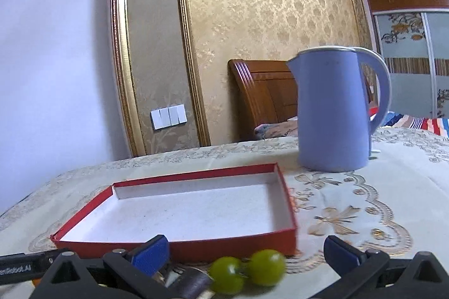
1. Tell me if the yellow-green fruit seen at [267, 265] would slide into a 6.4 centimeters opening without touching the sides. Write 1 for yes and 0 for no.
1
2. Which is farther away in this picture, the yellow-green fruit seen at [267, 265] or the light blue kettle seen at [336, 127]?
The light blue kettle.
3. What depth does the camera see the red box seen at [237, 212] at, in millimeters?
Roughly 320 millimeters.
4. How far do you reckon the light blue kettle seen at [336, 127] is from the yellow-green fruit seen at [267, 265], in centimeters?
Roughly 30 centimeters.
